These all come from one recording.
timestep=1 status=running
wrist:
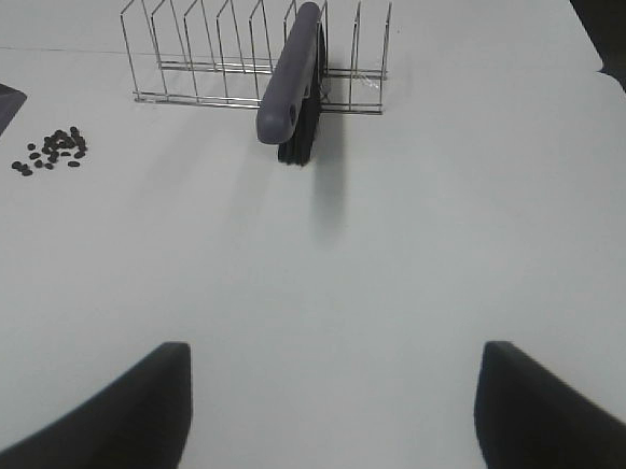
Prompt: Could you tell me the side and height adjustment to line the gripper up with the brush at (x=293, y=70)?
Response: Left by 0.027 m, up by 0.042 m

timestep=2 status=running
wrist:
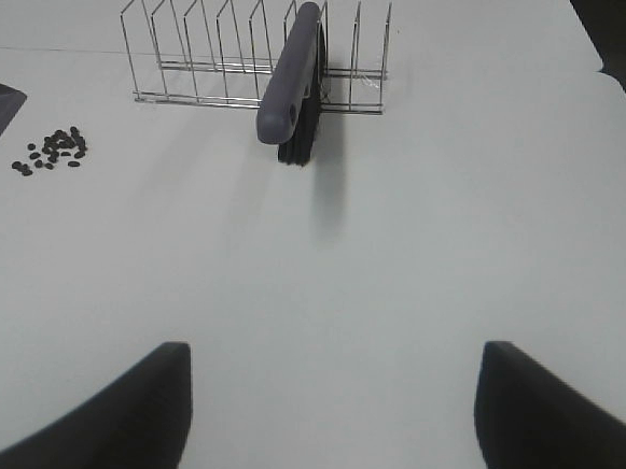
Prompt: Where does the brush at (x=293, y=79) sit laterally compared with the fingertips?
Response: Left by 0.026 m

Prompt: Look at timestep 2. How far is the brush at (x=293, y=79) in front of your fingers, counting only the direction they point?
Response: About 0.370 m

